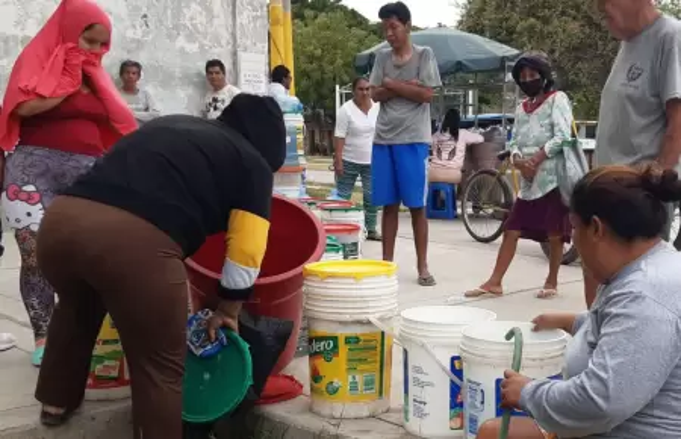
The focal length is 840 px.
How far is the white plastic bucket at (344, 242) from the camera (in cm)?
555.1
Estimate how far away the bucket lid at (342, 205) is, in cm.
655.7
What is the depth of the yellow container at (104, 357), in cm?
370.1
